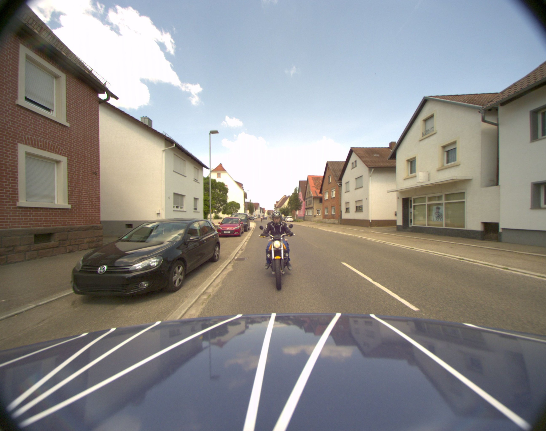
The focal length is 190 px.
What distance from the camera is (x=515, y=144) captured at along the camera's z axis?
7923 millimetres

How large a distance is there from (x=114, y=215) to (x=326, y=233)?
1613 cm

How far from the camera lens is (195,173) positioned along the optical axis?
19.1 metres

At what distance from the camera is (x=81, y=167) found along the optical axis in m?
7.55

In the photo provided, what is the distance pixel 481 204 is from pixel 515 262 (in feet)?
14.8

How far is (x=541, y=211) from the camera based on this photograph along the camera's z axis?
24.1 feet

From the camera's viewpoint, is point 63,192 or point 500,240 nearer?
point 63,192

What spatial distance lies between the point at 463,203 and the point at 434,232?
237 centimetres

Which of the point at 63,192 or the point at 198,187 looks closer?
the point at 63,192

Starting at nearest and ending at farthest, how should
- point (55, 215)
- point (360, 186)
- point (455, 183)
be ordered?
point (55, 215) < point (455, 183) < point (360, 186)

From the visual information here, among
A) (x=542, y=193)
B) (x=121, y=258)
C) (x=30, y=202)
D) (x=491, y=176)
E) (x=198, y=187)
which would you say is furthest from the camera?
(x=198, y=187)

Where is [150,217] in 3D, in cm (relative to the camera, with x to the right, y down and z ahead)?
(-859, -2, 1329)

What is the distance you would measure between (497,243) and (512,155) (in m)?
3.81

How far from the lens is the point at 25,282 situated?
14.9 ft

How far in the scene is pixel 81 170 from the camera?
24.7 feet

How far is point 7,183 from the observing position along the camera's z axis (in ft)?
17.6

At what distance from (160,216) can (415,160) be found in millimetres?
18439

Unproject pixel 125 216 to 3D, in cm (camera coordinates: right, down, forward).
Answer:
(-1021, -9, 1319)

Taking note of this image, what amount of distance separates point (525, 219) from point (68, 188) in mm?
17585

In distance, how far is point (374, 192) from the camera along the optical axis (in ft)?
65.4

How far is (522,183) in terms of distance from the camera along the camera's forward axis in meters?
7.72

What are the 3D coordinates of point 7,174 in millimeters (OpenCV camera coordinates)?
(-7473, -1209, 5368)

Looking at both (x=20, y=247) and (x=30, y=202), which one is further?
(x=30, y=202)
